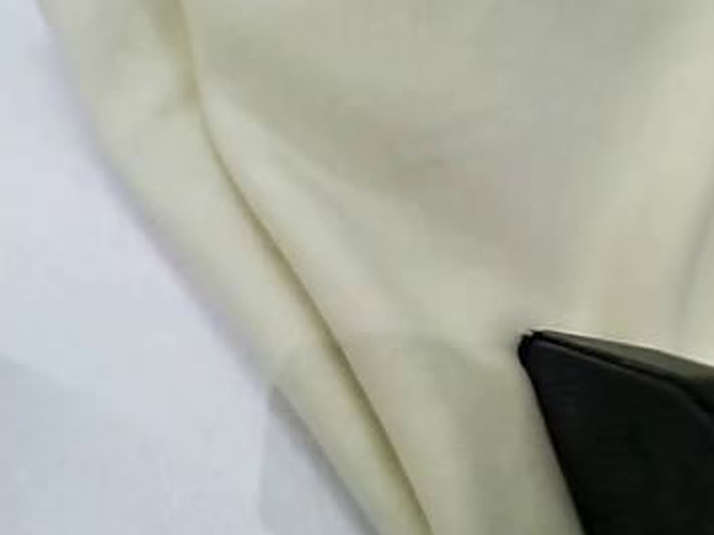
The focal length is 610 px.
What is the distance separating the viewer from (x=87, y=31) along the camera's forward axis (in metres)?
0.105

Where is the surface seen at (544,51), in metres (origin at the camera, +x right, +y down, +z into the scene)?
(0.030, -0.035, 0.112)

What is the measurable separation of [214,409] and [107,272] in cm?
3.4

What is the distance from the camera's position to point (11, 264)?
0.349 ft

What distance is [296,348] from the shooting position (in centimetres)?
8.6

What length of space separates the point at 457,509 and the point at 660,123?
0.076 m

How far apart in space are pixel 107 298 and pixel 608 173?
0.291 feet

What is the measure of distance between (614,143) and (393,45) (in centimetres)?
4.1

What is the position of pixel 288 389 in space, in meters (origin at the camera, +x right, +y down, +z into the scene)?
(-0.010, 0.017, 0.084)

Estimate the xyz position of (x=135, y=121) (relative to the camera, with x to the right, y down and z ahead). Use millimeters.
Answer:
(-36, -24, 99)

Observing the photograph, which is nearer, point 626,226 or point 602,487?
point 602,487

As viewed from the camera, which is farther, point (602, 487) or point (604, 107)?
point (604, 107)

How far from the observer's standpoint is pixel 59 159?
12.1 cm

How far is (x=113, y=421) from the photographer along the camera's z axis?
95 millimetres

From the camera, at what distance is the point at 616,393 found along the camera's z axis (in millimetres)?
78

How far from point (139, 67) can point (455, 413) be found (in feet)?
0.248

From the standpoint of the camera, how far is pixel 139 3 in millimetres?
107

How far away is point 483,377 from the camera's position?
8.9 centimetres

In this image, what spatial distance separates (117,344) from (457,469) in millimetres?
61

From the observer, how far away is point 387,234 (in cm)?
9.7
